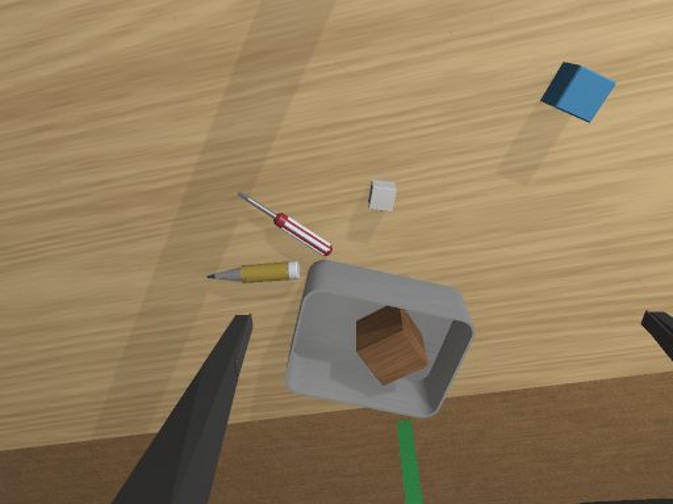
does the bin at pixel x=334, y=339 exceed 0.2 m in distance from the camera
Yes
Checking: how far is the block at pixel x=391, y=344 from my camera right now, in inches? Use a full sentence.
Relative to the camera, the block at pixel x=391, y=344 sits at a depth of 16.4 in.
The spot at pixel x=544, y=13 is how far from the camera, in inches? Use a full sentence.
In camera coordinates, the spot at pixel x=544, y=13 has a depth of 13.1 in.
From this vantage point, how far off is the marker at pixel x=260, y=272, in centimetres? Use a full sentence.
The marker at pixel x=260, y=272 lies at roughly 42.8 cm from the camera.
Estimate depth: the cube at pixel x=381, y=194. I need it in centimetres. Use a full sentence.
The range from the camera to the cube at pixel x=381, y=194 is 38.2 cm.
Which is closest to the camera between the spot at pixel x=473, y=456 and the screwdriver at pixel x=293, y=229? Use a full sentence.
In the depth comparison of the spot at pixel x=473, y=456 and the screwdriver at pixel x=293, y=229, the closer one is the screwdriver at pixel x=293, y=229.
